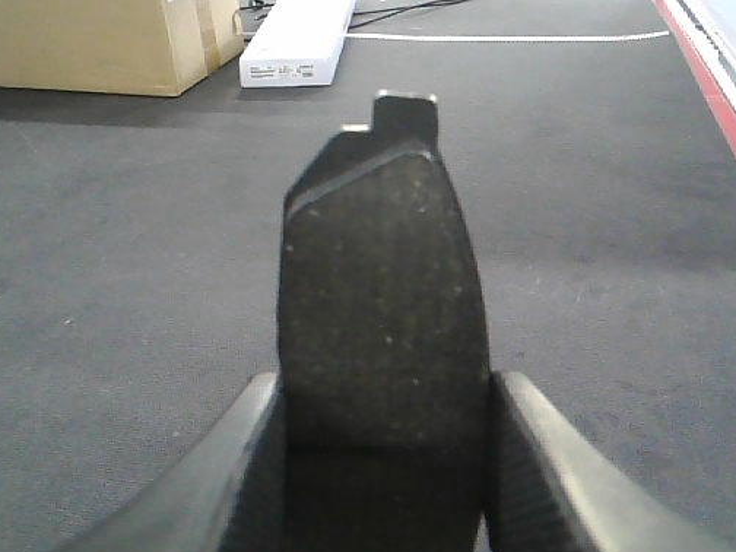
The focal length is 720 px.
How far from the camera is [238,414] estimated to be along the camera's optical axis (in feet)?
0.338

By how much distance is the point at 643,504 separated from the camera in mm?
80

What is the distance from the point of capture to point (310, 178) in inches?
4.88

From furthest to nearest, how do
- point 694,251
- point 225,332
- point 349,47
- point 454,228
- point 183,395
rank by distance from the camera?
point 349,47, point 694,251, point 225,332, point 183,395, point 454,228

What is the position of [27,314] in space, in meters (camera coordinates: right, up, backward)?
(-0.291, -0.033, -0.632)

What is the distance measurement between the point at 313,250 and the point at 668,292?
1.808ft

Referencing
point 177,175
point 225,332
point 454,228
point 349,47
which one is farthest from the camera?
point 349,47

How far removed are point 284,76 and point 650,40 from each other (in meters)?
0.617

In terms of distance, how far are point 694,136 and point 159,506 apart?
0.910 meters

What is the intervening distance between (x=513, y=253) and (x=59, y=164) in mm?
576

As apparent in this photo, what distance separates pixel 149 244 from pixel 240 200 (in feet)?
0.380

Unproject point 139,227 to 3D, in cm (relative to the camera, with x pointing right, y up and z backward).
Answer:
(-23.6, 5.1, -75.3)

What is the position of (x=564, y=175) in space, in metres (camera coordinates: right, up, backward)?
(0.220, 0.112, -0.800)

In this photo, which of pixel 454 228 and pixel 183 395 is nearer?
pixel 454 228

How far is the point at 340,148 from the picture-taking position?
12.5 centimetres

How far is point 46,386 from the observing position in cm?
55.3

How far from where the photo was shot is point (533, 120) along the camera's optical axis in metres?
0.937

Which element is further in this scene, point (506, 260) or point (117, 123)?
point (117, 123)

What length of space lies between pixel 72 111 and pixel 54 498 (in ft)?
2.416

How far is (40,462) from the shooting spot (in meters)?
0.490

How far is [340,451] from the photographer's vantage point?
0.418ft

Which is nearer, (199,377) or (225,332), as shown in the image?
(199,377)

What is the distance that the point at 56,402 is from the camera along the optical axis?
0.537 m
